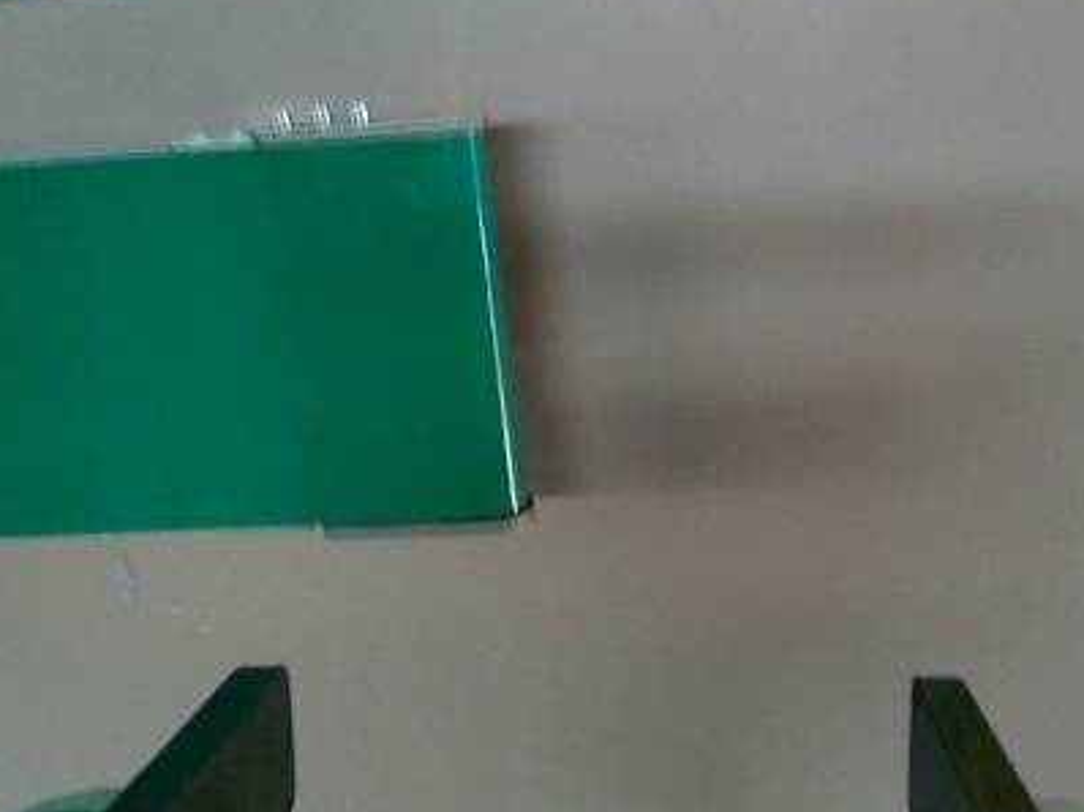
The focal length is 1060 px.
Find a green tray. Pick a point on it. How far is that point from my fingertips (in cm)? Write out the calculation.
Where the fingertips would meet: at (610, 702), depth ~ 16.4 cm
Green tray: at (211, 339), depth ~ 39.6 cm
Forward = object depth - fingertip depth = 39.6 - 16.4 = 23.2 cm
Right of the fingertips ~ -16.6 cm
Down from the fingertips ~ -5.2 cm
Straight-line distance = sqrt(forward**2 + right**2 + down**2) = sqrt(23.2**2 + (-16.6)**2 + (-5.2)**2) = 29.0 cm
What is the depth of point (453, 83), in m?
0.435
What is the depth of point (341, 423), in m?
0.403
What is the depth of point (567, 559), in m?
0.493
